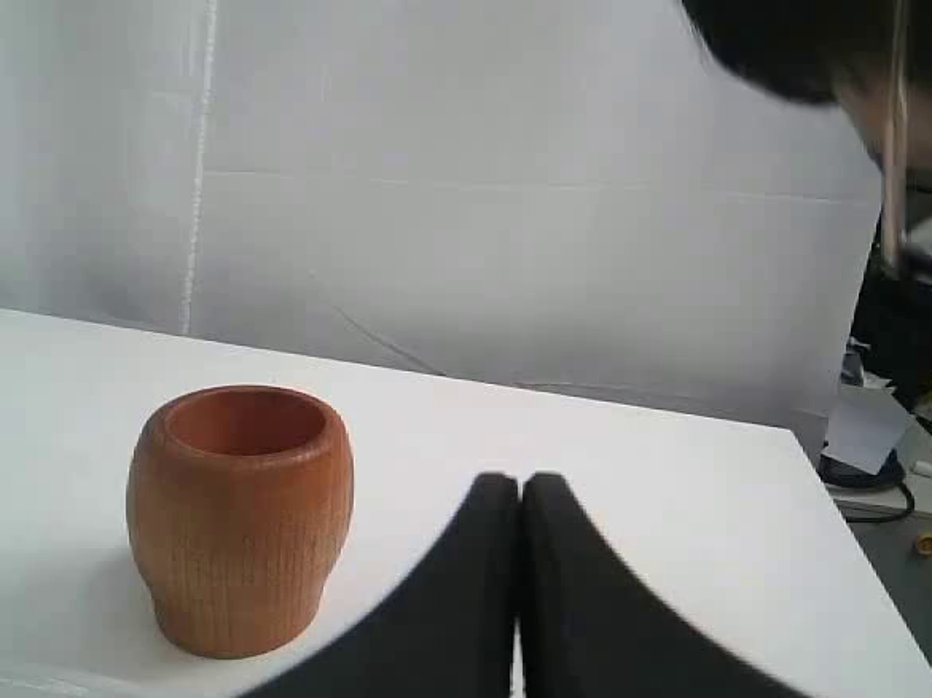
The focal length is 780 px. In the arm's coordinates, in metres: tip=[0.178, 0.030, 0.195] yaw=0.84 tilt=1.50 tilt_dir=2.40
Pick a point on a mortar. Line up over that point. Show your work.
Mortar: at (241, 517)
Where the gripper would land: below the image
Offset right in the image ≈ -0.100 m
Offset up in the image ≈ 0.195 m
Image right, in the arm's axes = (cos(yaw), sin(yaw)) = (cos(0.84), sin(0.84)) = (0.667, 0.745)
Image up, in the arm's axes = (-sin(yaw), cos(yaw)) = (-0.745, 0.667)
Move = offset right × image right + offset up × image up = -0.100 × (0.667, 0.745) + 0.195 × (-0.745, 0.667) = (-0.212, 0.056) m
New position = tip + move = (0.178, 0.030) + (-0.212, 0.056) = (-0.034, 0.086) m
Length of the move = √((-0.212)² + 0.056²) = 0.219 m
Lined up before the move (within 0.02 m)? 0.219 ≥ 0.02, so no
